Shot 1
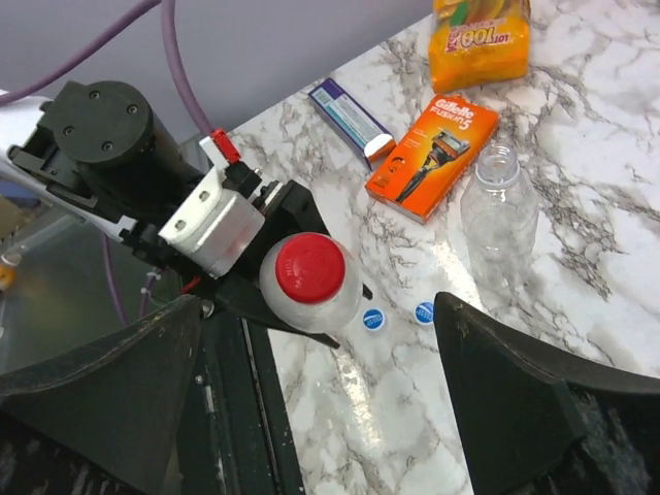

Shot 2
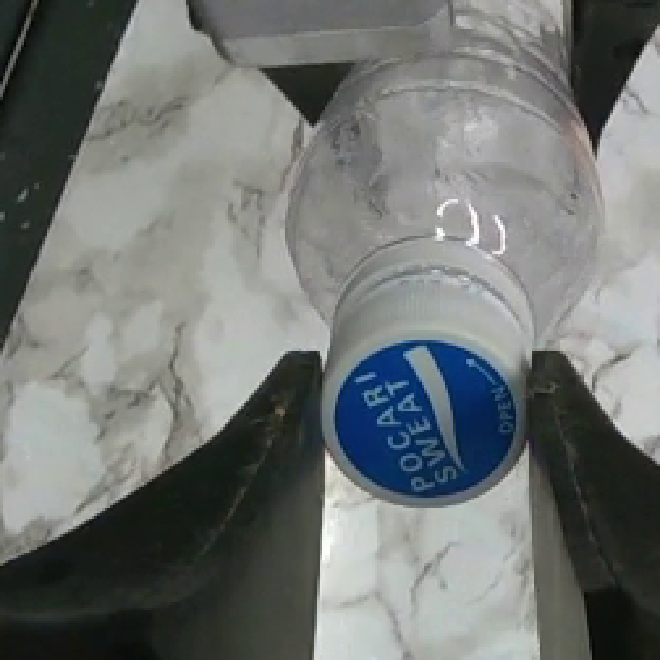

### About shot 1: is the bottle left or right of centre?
Right

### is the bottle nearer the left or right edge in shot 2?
Right

